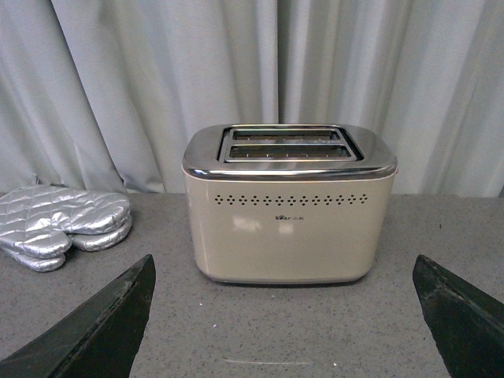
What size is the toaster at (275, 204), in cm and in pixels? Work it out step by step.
Actual span: about 22.9 cm
Opposite edges: (188, 204), (387, 204)
Apparent span = 387 - 188 = 199 px
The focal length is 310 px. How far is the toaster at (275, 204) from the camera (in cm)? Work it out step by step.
Distance from the camera = focal length * actual span / apparent span = 310 * 22.9 / 199 = 35.7 cm
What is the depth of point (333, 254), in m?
0.386
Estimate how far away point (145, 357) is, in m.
0.344
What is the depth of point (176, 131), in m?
0.585
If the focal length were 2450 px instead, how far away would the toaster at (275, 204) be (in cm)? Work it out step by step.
Distance from the camera = focal length * actual span / apparent span = 2450 * 22.9 / 199 = 281.9 cm
